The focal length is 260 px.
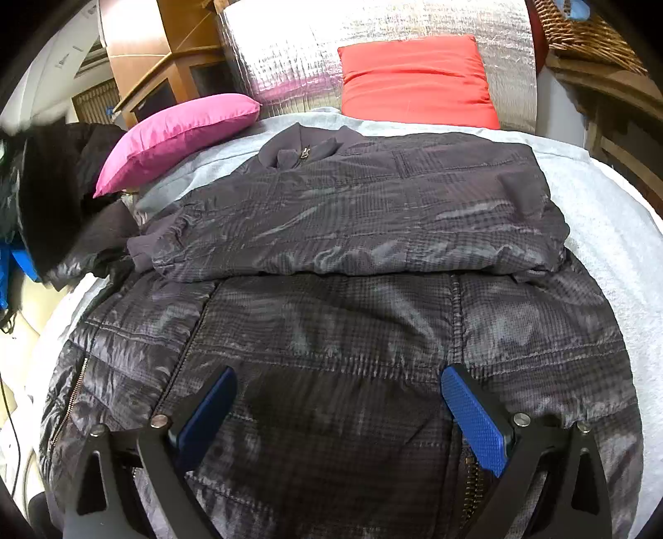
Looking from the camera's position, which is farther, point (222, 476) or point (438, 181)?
point (438, 181)

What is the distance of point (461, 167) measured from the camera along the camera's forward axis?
0.624ft

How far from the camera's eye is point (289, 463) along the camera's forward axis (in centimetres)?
8.3

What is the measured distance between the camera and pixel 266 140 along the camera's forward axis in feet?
1.321

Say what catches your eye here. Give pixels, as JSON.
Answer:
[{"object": "silvery quilted headboard", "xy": [298, 54]}, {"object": "bed", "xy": [613, 231]}]

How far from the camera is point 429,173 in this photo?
198 millimetres

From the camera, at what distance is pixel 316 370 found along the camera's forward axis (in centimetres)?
11.0

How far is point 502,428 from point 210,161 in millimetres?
561

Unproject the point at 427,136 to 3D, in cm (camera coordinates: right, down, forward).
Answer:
(11.7, -19.7, 26.1)

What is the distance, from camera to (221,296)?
0.518 ft

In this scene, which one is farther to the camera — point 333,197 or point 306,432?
point 333,197

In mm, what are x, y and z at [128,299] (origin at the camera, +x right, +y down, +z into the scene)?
(-212, 7, 199)

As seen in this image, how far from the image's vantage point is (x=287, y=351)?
118mm

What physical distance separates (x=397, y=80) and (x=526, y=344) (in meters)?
0.677

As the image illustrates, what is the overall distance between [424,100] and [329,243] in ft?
1.801

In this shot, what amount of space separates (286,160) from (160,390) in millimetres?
332

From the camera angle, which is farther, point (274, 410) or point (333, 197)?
point (333, 197)

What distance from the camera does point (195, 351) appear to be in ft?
0.427
